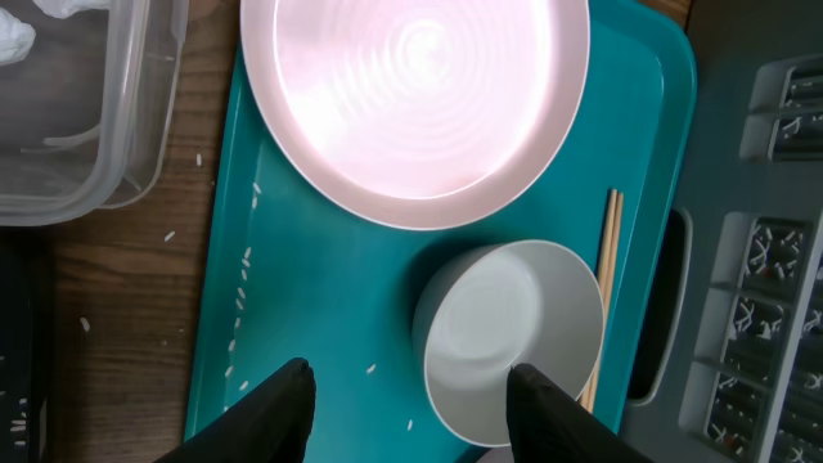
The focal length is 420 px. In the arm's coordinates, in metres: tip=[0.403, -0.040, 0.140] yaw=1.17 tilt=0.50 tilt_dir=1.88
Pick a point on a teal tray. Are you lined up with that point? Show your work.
Teal tray: at (341, 269)
Spot straight below the gripper: (309, 259)
Gap right in the picture ≈ 0.017 m
Gap up in the picture ≈ -0.007 m
Picture right, in the arm's axes = (cos(yaw), sin(yaw)) = (cos(1.17), sin(1.17)) = (0.390, 0.921)
Picture up, in the arm's axes = (-sin(yaw), cos(yaw)) = (-0.921, 0.390)
Move = gap right × picture right + gap up × picture up = 0.017 × (0.390, 0.921) + (-0.007) × (-0.921, 0.390) = (0.013, 0.013) m
New position = tip + move = (0.403, -0.040) + (0.013, 0.013) = (0.416, -0.027) m
Length of the move = √(0.013² + 0.013²) = 0.018 m
Lined up (within 0.02 m)? 0.018 < 0.02, so yes
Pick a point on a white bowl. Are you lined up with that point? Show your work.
White bowl: at (509, 306)
Spot straight below the gripper: (309, 259)
Gap right in the picture ≈ 0.127 m
Gap up in the picture ≈ -0.038 m
Picture right, in the arm's axes = (cos(yaw), sin(yaw)) = (cos(1.17), sin(1.17)) = (0.390, 0.921)
Picture up, in the arm's axes = (-sin(yaw), cos(yaw)) = (-0.921, 0.390)
Move = gap right × picture right + gap up × picture up = 0.127 × (0.390, 0.921) + (-0.038) × (-0.921, 0.390) = (0.085, 0.102) m
New position = tip + move = (0.403, -0.040) + (0.085, 0.102) = (0.488, 0.062) m
Length of the move = √(0.085² + 0.102²) = 0.133 m
Lined up (within 0.02 m)? 0.133 ≥ 0.02, so no
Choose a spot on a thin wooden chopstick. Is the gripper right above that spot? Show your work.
Thin wooden chopstick: at (610, 245)
Spot straight below the gripper: (309, 259)
Gap right in the picture ≈ 0.214 m
Gap up in the picture ≈ -0.003 m
Picture right, in the arm's axes = (cos(yaw), sin(yaw)) = (cos(1.17), sin(1.17)) = (0.390, 0.921)
Picture up, in the arm's axes = (-sin(yaw), cos(yaw)) = (-0.921, 0.390)
Move = gap right × picture right + gap up × picture up = 0.214 × (0.390, 0.921) + (-0.003) × (-0.921, 0.390) = (0.086, 0.196) m
New position = tip + move = (0.403, -0.040) + (0.086, 0.196) = (0.489, 0.156) m
Length of the move = √(0.086² + 0.196²) = 0.214 m
Lined up (within 0.02 m)? 0.214 ≥ 0.02, so no
